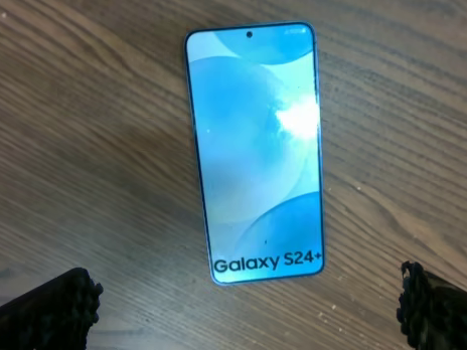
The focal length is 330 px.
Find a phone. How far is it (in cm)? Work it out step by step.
Location: (252, 62)
Endpoints: (248, 26), (272, 277)
Size in the image = sqrt((272 - 248)^2 + (277 - 26)^2) = 252 px
Actual size ≈ 15.5 cm
Distance = focal length * actual size / size in the image = 330 * 15.5 / 252 = 20.3 cm
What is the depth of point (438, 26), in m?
0.20
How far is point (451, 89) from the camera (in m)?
0.21
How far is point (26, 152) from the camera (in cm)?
19.5
